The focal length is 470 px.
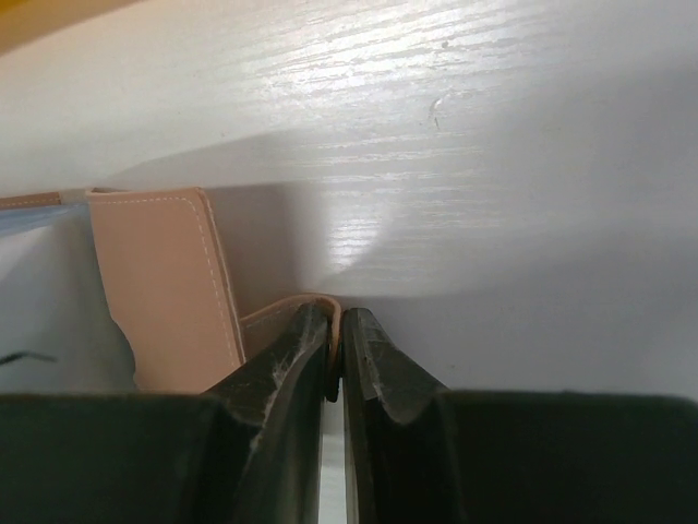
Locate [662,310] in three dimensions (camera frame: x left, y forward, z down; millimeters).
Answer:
(-81, 122, 13)

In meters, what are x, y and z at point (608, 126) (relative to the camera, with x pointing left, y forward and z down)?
(-0.063, 0.114, -0.033)

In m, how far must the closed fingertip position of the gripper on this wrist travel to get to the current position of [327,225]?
0.029

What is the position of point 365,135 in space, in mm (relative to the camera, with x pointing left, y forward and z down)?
(-5, 134, -36)

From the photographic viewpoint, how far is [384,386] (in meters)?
0.083

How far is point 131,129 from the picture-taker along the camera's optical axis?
0.523 ft

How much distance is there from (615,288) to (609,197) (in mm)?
25

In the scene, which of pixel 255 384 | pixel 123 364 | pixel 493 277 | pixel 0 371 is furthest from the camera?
pixel 123 364

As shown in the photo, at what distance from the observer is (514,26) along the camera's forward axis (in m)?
0.114

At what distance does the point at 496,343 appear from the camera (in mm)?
140

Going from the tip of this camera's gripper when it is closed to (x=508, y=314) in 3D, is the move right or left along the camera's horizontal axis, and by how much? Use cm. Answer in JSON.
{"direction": "right", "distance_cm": 5.0}

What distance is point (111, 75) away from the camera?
15.6 cm

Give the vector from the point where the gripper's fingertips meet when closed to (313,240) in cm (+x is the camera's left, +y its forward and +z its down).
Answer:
(0.7, 0.0, -2.4)

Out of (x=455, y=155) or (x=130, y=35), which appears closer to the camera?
(x=455, y=155)

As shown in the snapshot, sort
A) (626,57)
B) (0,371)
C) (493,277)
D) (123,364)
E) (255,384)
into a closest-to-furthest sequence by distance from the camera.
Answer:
1. (255,384)
2. (626,57)
3. (493,277)
4. (0,371)
5. (123,364)

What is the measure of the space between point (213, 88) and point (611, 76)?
0.361ft

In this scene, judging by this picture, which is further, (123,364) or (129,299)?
(123,364)

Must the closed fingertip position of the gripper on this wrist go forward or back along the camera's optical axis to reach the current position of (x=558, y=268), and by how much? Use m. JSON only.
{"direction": "back", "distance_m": 0.022}

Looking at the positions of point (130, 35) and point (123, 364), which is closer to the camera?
point (130, 35)

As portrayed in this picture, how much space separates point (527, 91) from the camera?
0.117 meters

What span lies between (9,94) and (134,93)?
59 millimetres

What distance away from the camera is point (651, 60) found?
0.107m

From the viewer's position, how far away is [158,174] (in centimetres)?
16.1

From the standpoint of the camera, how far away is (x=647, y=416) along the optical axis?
0.032 m

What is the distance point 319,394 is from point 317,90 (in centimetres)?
8.4

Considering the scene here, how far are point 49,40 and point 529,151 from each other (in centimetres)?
16.2
